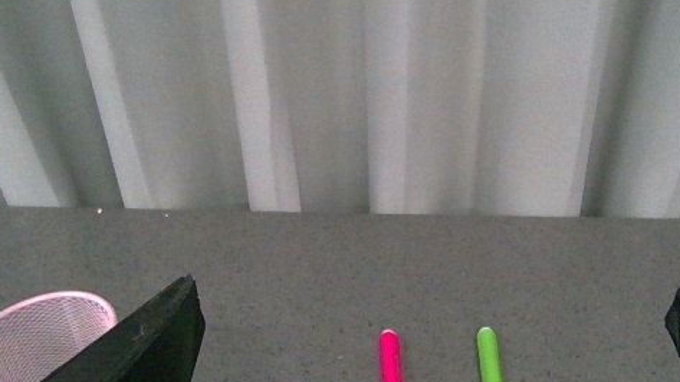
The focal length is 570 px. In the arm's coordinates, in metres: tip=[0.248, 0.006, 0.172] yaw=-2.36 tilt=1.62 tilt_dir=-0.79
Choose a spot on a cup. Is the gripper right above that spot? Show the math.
Cup: at (25, 348)
Spot straight below the gripper: below the image
Offset right in the image ~ -0.244 m
Offset up in the image ~ 0.194 m
Image right, in the arm's axes = (cos(yaw), sin(yaw)) = (cos(-2.36), sin(-2.36)) = (-0.710, -0.704)
Image up, in the arm's axes = (-sin(yaw), cos(yaw)) = (0.704, -0.710)
Move = offset right * image right + offset up * image up = -0.244 * (-0.710, -0.704) + 0.194 * (0.704, -0.710) = (0.310, 0.034) m
New position = tip + move = (0.248, 0.006) + (0.310, 0.034) = (0.558, 0.040) m
Length of the move = sqrt(0.310**2 + 0.034**2) = 0.312 m
Lined up (within 0.02 m)? 0.312 >= 0.02, so no
